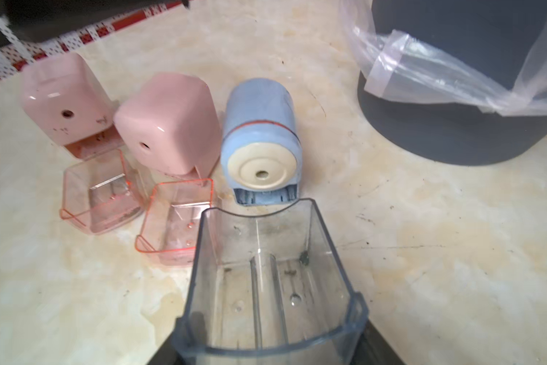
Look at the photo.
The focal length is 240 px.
the pink sharpener at (167, 125) span across (m):
0.081
the pink sharpener at (167, 125) distance to camera (m):
0.181
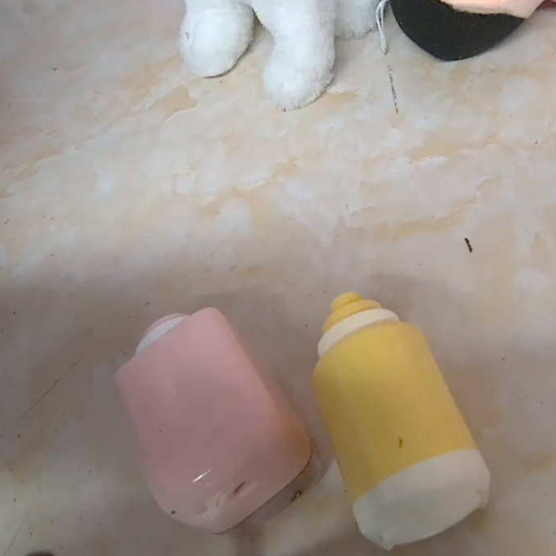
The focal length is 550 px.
the pink casing at (220, 434) span across (m):
0.057
the pink casing at (220, 434) distance to camera (m):
0.205
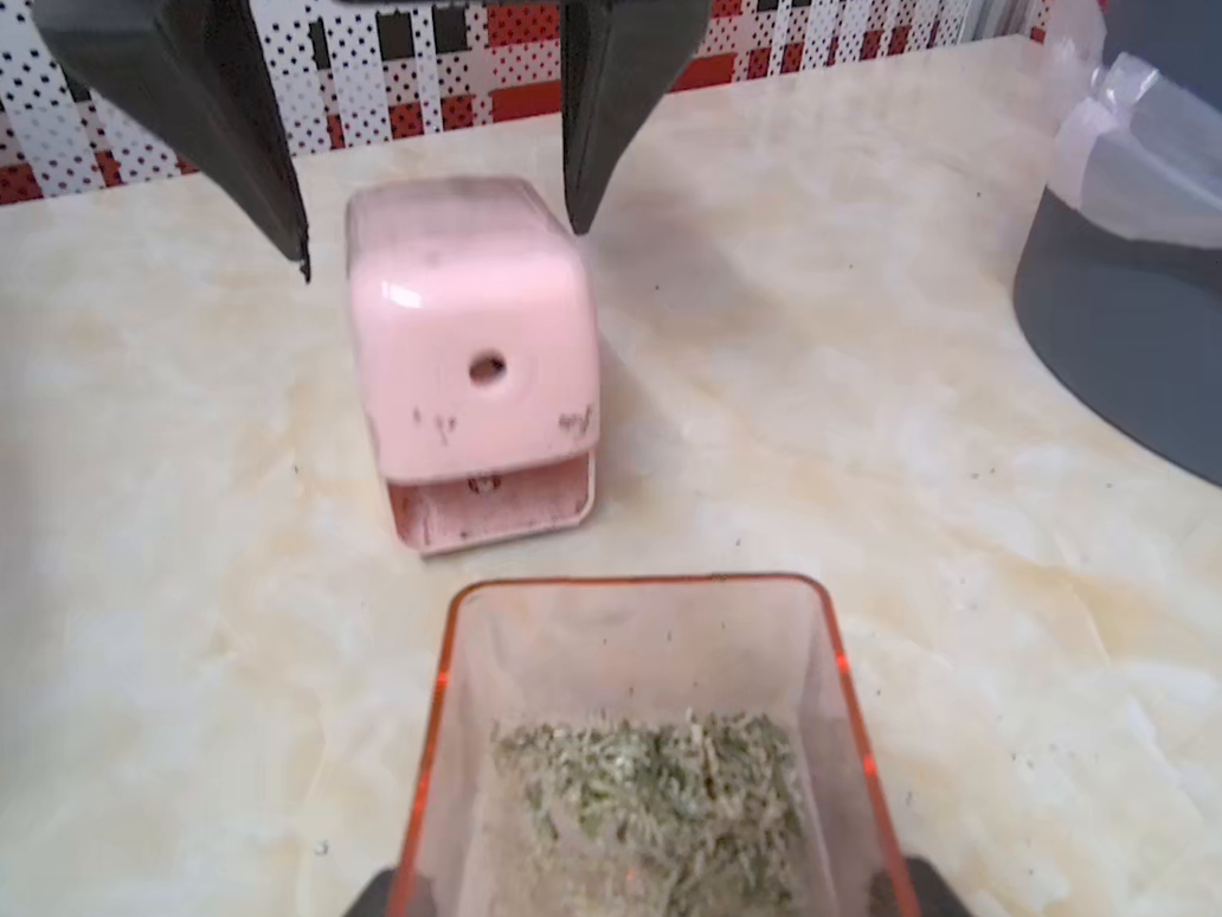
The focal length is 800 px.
the sharpener at (474, 307) span across (m):
0.053
the sharpener at (474, 307) distance to camera (m):
0.168
